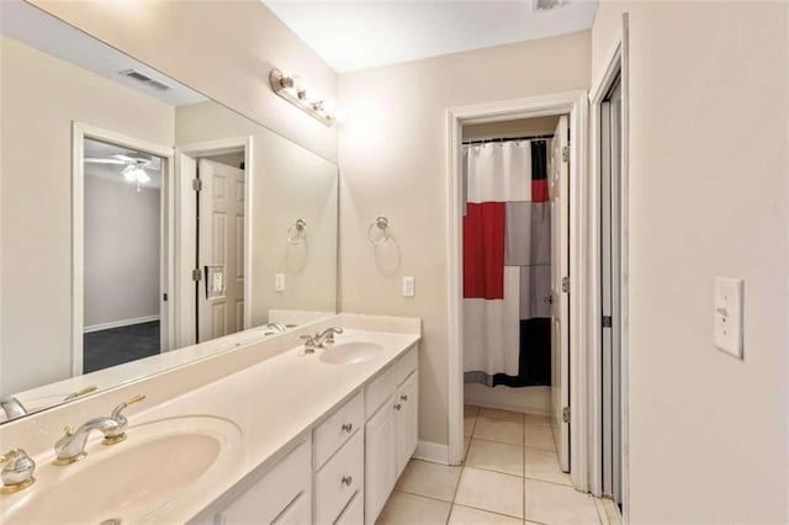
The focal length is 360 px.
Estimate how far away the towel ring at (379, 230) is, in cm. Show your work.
Edges: (379, 216), (379, 244)
Actual size ≈ 18.0 cm
Size in the image = 244 − 216 = 28 px
Distance = focal length × actual size ÷ size in the image = 360 × 18.0 ÷ 28 = 231.4 cm
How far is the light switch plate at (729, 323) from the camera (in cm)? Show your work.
Edges: (728, 277), (728, 354)
Actual size ≈ 12.7 cm
Size in the image = 354 − 277 = 77 px
Distance = focal length × actual size ÷ size in the image = 360 × 12.7 ÷ 77 = 59.4 cm
